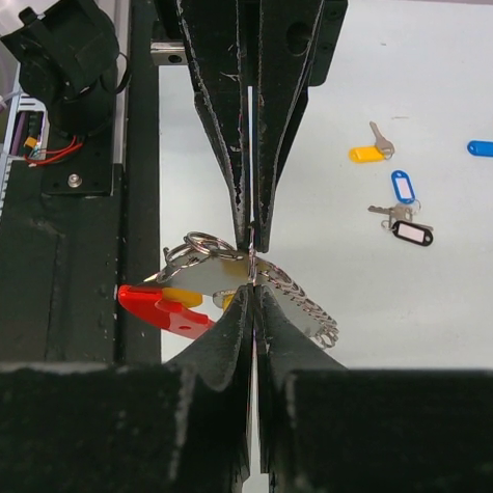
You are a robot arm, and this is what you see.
Does the straight-line distance between the gripper's fingertips and the blue-tagged key at (402, 183) exceed 7 in?
A: No
B: Yes
=> B
Would the silver key at (383, 143) require a move to the left to line up with the stationary gripper?
A: Yes
B: No
=> A
Which direction, right or left, takes the gripper closer to the black-tagged key at (409, 231)?
A: right
B: left
=> A
Tell me the move, in the camera's own directions (left/right, up/down, forward/back), that brings the yellow key at (364, 154) to where the black-tagged key at (409, 231) is.
A: left: 1.6 in; down: 3.9 in; back: 1.6 in
B: right: 1.6 in; down: 3.9 in; back: 1.6 in
C: left: 1.6 in; up: 3.9 in; back: 1.6 in
D: right: 1.6 in; up: 3.9 in; back: 1.6 in
=> B
Which way does the black-tagged key at (409, 231) have to go in the picture to reach the silver key at (383, 143)? Up or down?
A: down
B: up
=> B
